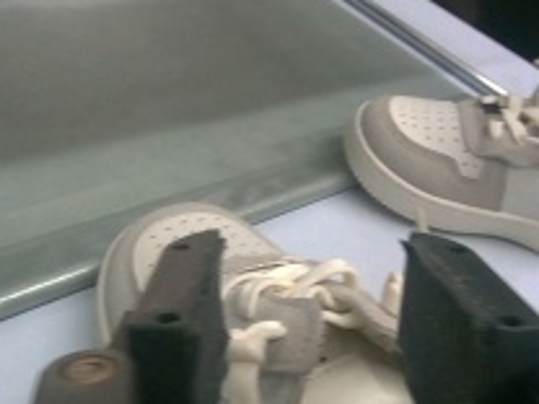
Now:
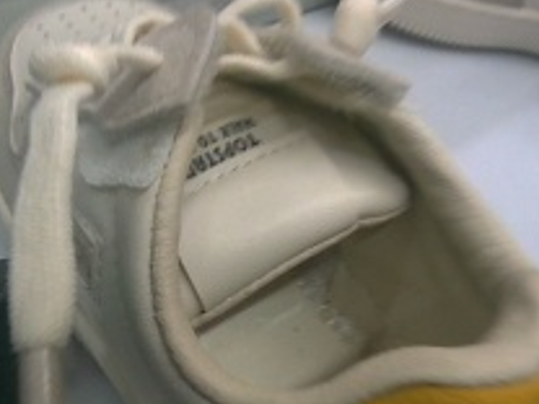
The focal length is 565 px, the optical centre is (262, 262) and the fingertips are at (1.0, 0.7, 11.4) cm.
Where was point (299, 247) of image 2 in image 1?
out of view
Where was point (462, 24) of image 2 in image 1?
[454, 218]
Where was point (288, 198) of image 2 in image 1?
[347, 399]
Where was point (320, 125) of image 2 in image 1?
[365, 347]
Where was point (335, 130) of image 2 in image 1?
[375, 352]
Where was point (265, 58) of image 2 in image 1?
[337, 311]
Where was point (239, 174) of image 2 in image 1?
[313, 381]
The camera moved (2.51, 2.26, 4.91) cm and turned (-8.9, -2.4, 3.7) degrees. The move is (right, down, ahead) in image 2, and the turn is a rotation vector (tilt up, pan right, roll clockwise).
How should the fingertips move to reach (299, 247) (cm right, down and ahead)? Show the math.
Same point in image 1: out of view, so can't triangulate
Depth ≈ 10.1 cm
Right of the camera = (x − centre x) × depth / focal length = (299 − 262) × 10.1 / 565 = 0.7 cm
Down from the camera = (y − centre y) × depth / focal length = (247 − 262) × 10.1 / 565 = -0.3 cm
From the fingertips = (right, down, depth) − fingertips = (0.7, -0.3, 10.1) − (1.0, 0.7, 11.4) = (-0.3, -1.0, -1.3) cm
Would closing now pinch that exact spot? maybe
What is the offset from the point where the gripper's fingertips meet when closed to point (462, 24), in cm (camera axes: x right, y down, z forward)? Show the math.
Same point in image 1: (454, 218)
Lens distortion: small
Corrected for the turn = (454, 218) rotated by (8.9, 2.4, -3.7) degrees = (480, 113)
Shift in y = 113 − 24 = 89 px
Pixels from centre = 113 − 262 = -149 px
Depth = (focal length × move down − pixels from centre × move ahead) / shift = (565 × 2.26 − (-149) × 4.91) / 89 = (1276.9 − (-731.59)) / 89 = 2008.49 / 89 = 22.6 cm
Right of the camera = (x − centre x) × depth / focal length = (462 − 262) × 22.6 / 565 = 8.0 cm
Down from the camera = (y − centre y) × depth / focal length = (24 − 262) × 22.6 / 565 = -9.5 cm
From the fingertips = (right, down, depth) − fingertips = (8.0, -9.5, 22.6) − (1.0, 0.7, 11.4) = (7.0, -10.2, 11.2) cm
Would closing now pinch that exact spot? no
